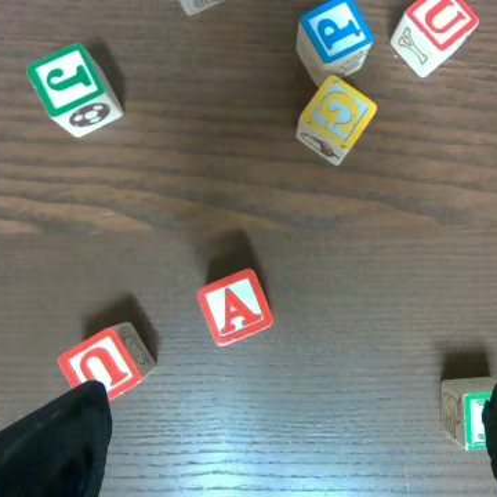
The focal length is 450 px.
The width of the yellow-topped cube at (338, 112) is 0.03 m.
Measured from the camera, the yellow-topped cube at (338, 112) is 0.23 m away.
